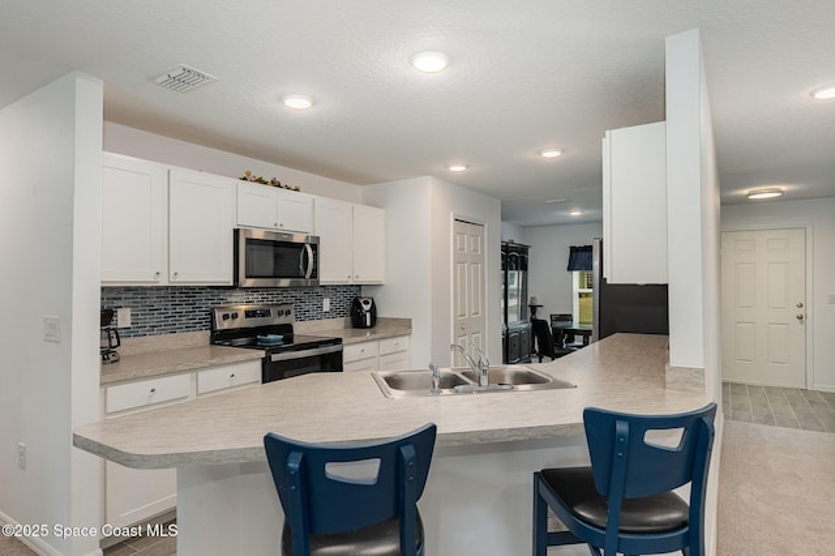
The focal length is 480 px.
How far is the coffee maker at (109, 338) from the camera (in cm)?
274.8
